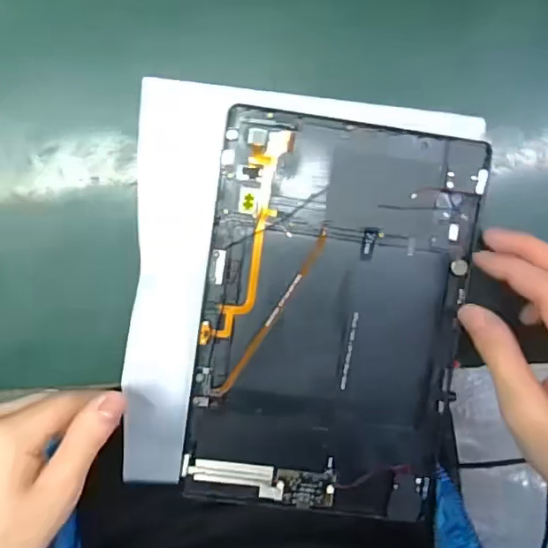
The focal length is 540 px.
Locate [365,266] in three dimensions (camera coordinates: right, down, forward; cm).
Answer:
(5.5, -0.5, 32.7)

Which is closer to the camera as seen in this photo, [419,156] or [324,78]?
[419,156]

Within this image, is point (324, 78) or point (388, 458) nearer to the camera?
point (388, 458)

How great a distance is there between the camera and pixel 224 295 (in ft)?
1.057

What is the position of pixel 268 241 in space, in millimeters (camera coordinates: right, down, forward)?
(-3, -19, 321)

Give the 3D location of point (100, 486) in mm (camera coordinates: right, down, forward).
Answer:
(-131, 160, 409)

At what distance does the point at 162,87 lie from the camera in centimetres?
30.7

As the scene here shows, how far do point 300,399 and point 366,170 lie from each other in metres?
0.143

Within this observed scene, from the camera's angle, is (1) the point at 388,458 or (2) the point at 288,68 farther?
(2) the point at 288,68

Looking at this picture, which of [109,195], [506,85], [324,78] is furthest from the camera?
[324,78]

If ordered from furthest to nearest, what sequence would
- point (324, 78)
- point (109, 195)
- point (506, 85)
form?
point (324, 78) > point (506, 85) > point (109, 195)

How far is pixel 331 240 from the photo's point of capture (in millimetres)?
324

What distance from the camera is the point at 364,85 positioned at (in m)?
0.398

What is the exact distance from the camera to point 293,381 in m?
0.333

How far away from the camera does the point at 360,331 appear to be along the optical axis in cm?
33.2

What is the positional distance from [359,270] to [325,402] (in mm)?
84

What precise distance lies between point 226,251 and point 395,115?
129mm

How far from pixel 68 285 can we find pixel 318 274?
148mm

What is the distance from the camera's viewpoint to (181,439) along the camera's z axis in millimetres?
329

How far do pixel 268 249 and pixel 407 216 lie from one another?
0.084m

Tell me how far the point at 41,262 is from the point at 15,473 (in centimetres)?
11.6

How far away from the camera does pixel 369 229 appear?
0.324 meters

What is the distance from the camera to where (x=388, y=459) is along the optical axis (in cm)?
34.1
